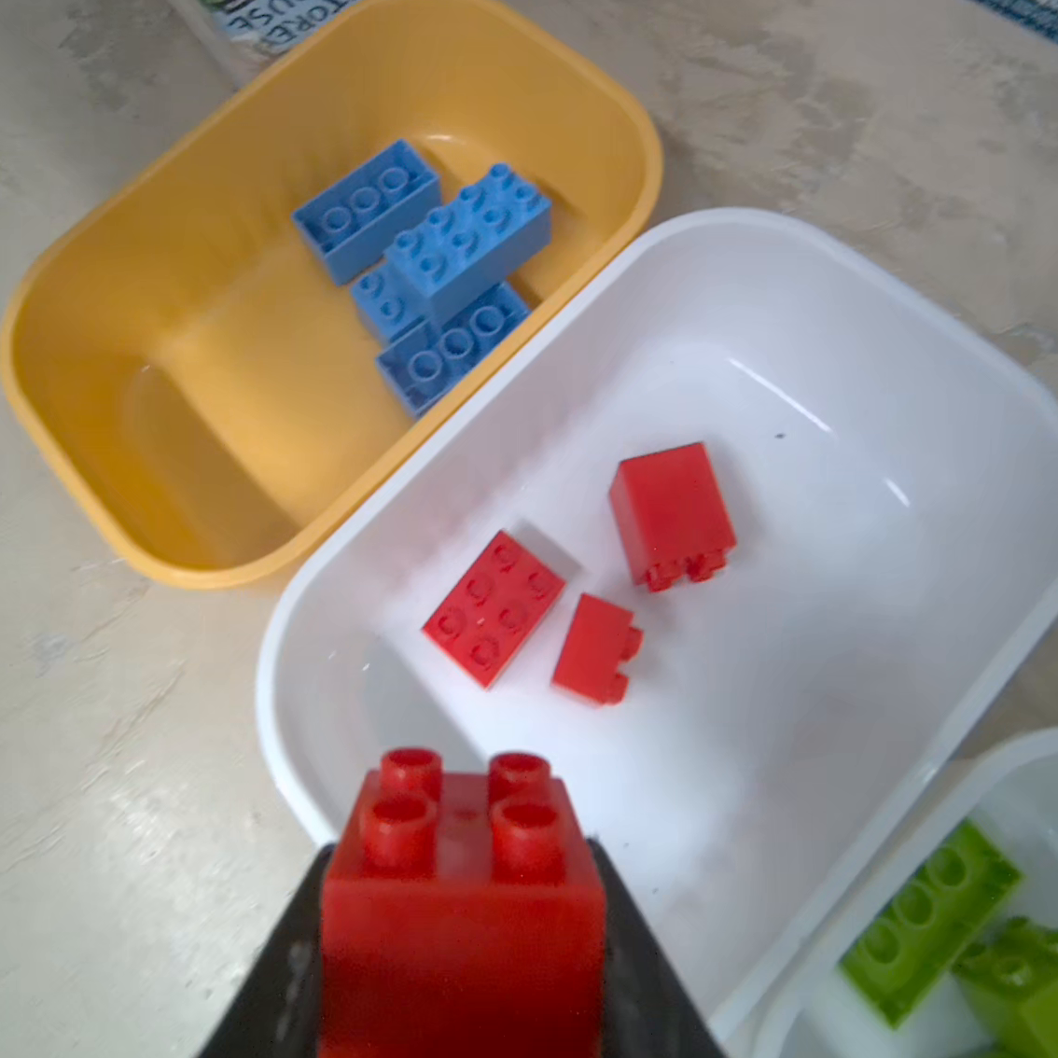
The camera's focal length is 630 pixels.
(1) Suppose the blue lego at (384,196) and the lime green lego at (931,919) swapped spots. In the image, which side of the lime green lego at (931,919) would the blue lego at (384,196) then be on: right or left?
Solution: Right
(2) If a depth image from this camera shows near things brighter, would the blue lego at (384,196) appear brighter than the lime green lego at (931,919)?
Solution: No
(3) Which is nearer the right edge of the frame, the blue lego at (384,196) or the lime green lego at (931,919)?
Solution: The lime green lego
